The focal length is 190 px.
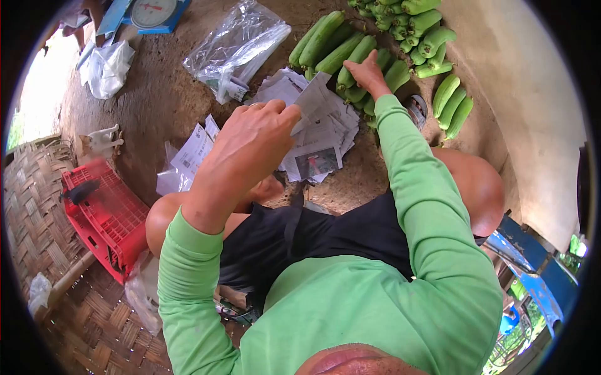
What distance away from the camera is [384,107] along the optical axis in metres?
0.34

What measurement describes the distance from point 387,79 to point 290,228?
1.716 feet

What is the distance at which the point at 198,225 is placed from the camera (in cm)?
19.0

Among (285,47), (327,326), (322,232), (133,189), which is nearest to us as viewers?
(327,326)

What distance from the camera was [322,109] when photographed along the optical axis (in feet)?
1.88

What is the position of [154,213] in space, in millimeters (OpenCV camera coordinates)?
(-242, 36, 252)

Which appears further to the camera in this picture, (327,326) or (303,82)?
(303,82)

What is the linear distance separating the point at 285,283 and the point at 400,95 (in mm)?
649

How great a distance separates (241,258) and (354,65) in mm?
514

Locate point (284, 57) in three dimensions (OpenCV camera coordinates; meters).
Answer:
(-0.053, -0.450, 0.532)

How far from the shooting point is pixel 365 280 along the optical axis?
0.837 feet

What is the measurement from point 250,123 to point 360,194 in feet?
1.98

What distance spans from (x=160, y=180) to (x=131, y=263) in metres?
0.43

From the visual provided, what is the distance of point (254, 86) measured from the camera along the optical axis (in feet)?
1.89

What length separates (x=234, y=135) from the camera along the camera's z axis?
7.62 inches

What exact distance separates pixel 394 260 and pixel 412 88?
0.59 m

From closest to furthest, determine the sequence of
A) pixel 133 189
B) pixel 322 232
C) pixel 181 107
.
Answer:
pixel 322 232
pixel 181 107
pixel 133 189

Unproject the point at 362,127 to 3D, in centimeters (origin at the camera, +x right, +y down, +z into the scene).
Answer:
(21.6, -22.1, 62.3)

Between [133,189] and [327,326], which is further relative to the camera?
[133,189]

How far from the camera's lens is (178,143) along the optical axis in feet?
2.14

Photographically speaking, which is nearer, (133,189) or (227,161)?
(227,161)

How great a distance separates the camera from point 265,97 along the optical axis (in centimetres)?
58.2

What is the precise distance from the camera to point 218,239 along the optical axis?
22.2cm
